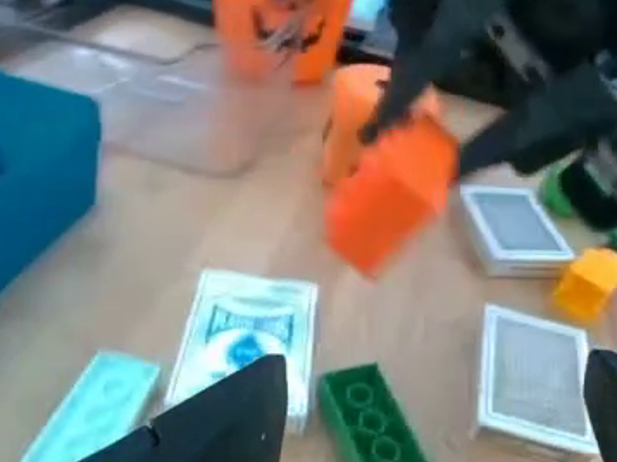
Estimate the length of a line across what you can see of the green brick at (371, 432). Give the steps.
Real size ≈ 3.5 cm
Opposite edges: (338, 446), (406, 418)
Size in pixels = √((406 − 338)² + (446 − 418)²) = 74 px
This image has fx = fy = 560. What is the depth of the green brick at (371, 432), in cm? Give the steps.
Distance from the camera = focal length × real size / size in pixels = 560 × 3.5 / 74 = 26.5 cm
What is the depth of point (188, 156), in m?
0.433
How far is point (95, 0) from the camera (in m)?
0.596
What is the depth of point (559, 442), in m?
0.281
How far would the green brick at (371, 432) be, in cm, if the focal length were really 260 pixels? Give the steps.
Distance from the camera = focal length × real size / size in pixels = 260 × 3.5 / 74 = 12.3 cm
